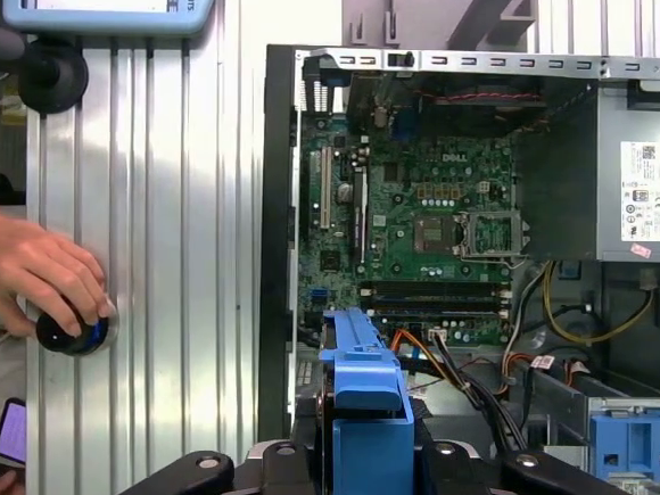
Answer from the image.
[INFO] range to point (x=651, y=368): 40.2 centimeters
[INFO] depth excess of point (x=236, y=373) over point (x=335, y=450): 37.9 centimeters
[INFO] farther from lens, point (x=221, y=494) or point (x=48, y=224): point (x=48, y=224)
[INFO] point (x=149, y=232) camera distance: 50.1 centimeters
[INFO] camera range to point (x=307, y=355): 47.1 centimeters
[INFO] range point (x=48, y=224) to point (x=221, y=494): 49.4 centimeters
